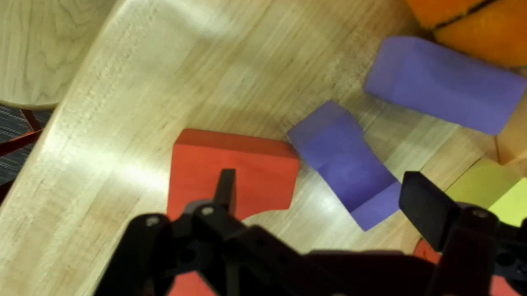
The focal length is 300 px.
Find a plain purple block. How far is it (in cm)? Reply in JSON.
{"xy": [427, 78], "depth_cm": 16.5}
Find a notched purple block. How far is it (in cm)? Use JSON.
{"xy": [330, 145], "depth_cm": 17.8}
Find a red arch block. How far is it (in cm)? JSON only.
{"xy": [209, 151], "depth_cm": 17.4}
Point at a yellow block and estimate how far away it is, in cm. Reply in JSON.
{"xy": [489, 187], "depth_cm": 20.1}
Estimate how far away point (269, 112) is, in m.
0.207
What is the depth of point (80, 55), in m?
0.486
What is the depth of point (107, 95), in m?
0.198
